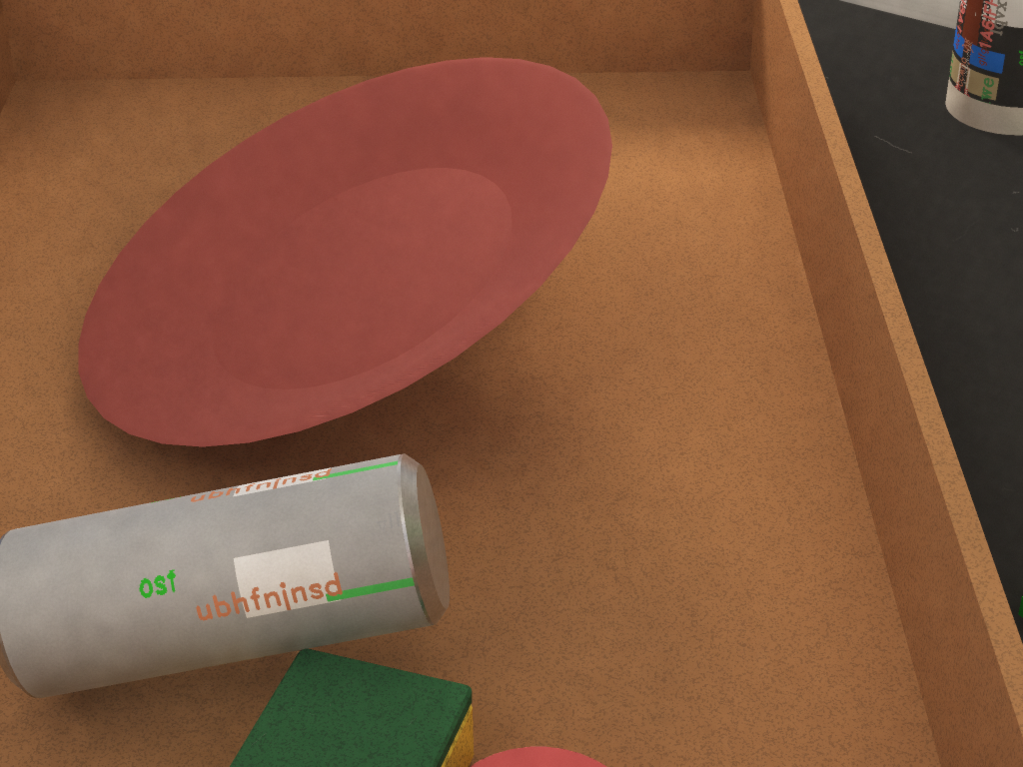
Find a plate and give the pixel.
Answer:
[345,252]

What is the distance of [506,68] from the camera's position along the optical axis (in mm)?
752

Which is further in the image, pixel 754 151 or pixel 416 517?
pixel 754 151

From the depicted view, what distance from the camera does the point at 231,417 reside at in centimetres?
65.9

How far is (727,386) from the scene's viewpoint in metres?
0.711

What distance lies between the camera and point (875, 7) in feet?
3.910

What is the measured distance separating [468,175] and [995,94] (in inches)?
11.63

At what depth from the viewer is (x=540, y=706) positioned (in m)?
0.570

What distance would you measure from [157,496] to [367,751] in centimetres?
18.0

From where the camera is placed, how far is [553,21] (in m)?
0.926

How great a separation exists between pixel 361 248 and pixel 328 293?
0.027m

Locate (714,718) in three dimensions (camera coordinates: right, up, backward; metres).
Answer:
(0.064, -0.105, -0.565)

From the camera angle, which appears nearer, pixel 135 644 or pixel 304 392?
pixel 135 644

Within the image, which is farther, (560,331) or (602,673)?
(560,331)

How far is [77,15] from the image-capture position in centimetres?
92.1

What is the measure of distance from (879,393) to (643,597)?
11.0 centimetres

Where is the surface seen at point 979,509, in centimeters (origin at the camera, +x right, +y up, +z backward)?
(16.9, -4.6, -65.2)

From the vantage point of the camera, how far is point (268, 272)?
745 millimetres
